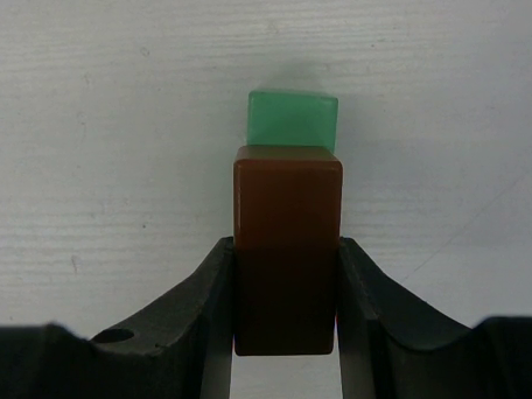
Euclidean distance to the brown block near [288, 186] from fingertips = 3.0 cm
